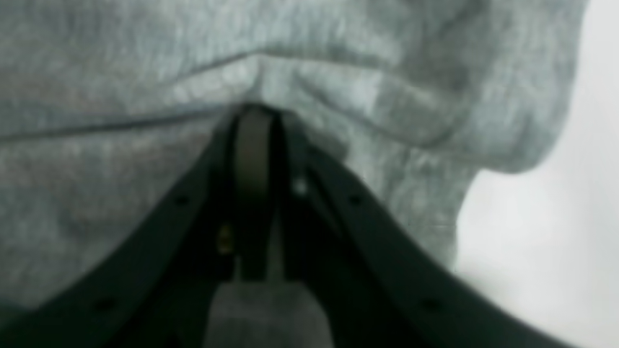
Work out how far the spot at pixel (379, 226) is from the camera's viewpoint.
3.0 inches
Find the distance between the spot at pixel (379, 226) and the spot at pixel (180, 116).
2.6 inches
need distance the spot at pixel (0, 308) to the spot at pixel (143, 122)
2.9 inches
